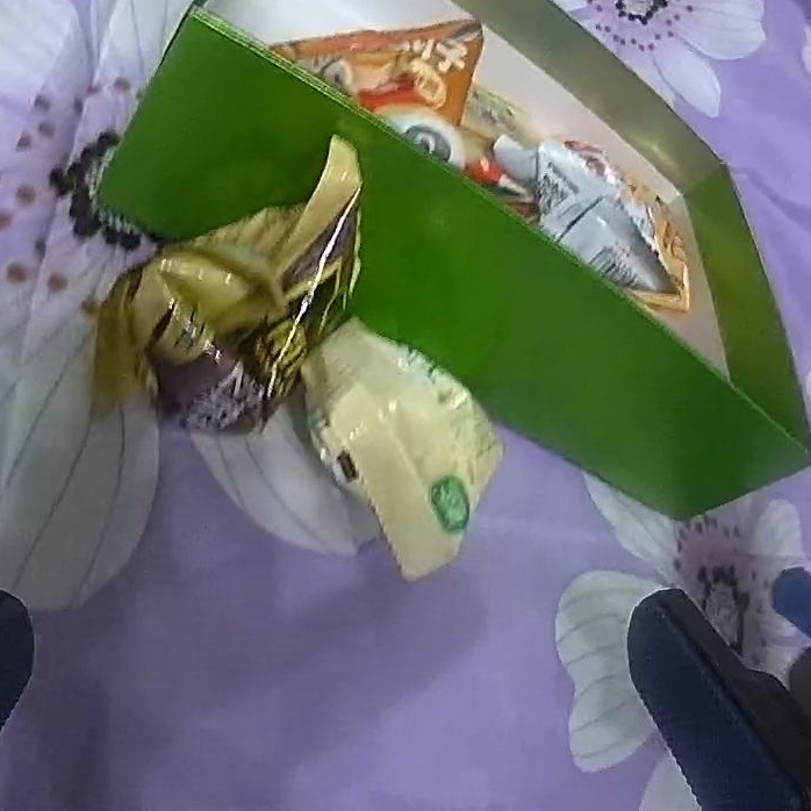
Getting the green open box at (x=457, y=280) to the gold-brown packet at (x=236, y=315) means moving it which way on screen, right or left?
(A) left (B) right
A

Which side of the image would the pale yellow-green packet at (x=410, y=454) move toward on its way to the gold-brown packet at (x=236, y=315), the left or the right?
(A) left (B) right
A

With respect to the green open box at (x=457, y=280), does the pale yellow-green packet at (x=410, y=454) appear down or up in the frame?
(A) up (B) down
B

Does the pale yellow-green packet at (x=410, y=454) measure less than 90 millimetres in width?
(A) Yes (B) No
A

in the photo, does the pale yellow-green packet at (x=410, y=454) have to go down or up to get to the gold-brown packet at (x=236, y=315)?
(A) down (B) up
B

